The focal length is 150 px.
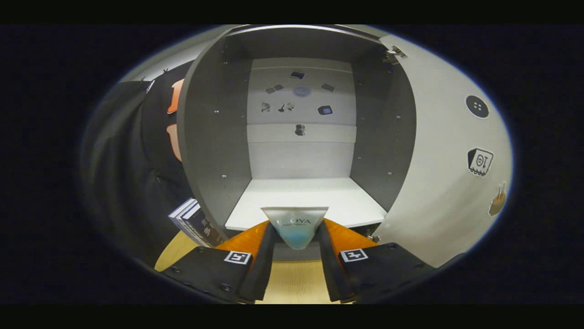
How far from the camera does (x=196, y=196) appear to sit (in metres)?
0.208

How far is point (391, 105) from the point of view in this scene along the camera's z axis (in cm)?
25.9

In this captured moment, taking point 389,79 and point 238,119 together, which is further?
point 238,119

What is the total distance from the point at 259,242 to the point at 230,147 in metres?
0.293

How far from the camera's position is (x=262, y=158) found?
1.624 feet

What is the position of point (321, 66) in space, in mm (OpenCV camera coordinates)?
(91, -419, 398)

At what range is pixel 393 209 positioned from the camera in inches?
10.72

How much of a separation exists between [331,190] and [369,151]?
17.8cm

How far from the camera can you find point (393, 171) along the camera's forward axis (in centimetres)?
28.7

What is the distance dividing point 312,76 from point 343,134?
25.8 cm

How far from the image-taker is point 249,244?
9.7 centimetres

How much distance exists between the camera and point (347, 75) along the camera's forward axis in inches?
16.13

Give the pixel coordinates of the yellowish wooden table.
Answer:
[292, 283]

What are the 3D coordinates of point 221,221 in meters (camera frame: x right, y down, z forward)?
(-0.155, 0.121, 0.266)

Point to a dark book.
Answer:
(194, 224)

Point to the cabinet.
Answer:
(214,137)

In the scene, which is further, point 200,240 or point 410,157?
point 200,240

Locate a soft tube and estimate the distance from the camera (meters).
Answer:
(295, 227), 0.129 meters

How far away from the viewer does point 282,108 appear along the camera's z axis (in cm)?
44.4

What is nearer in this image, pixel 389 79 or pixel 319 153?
pixel 389 79

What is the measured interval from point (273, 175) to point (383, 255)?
0.477 metres
